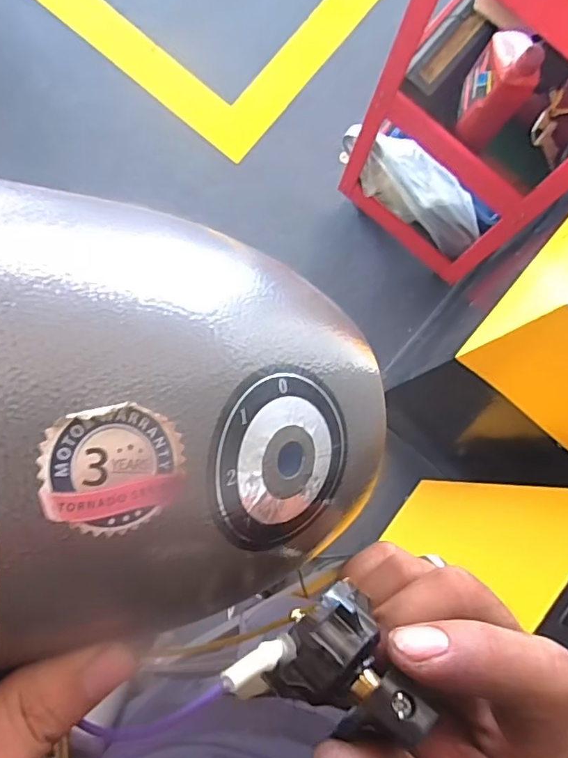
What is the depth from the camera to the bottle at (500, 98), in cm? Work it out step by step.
Edges: (530, 37), (461, 141)
Physical span across the line of sight ≈ 18.9 cm
Span in pixels = √((530 - 461)² + (141 - 37)²) = 125 px
Focal length ≈ 550 px
Depth = focal length · physical span / span in pixels = 550 · 18.9 / 125 = 83.2 cm
